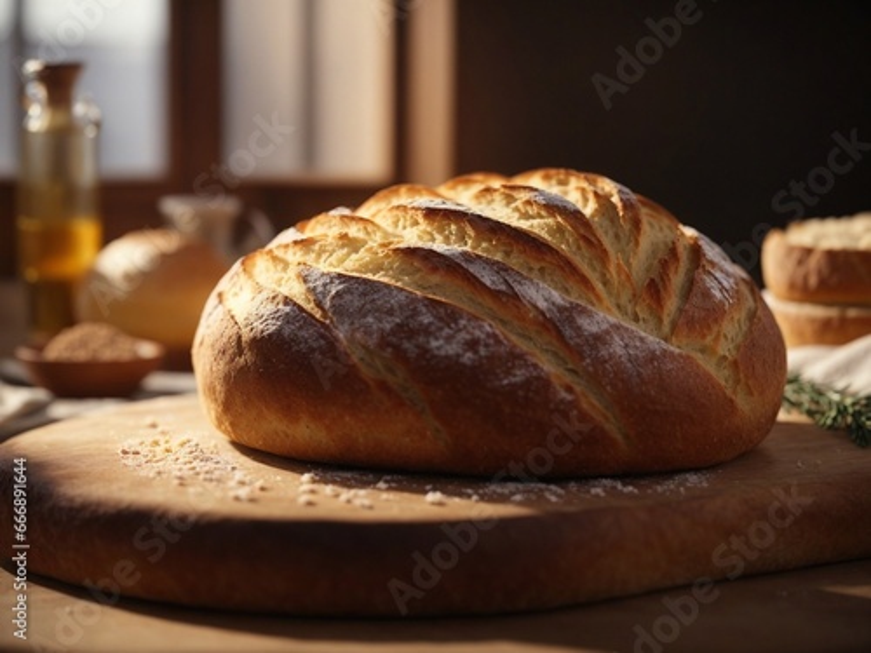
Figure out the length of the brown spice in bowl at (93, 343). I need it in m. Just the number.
0.07
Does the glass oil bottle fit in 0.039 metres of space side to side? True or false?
False
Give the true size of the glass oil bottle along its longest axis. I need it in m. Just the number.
0.22
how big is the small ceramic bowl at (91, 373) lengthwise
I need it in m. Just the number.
0.10
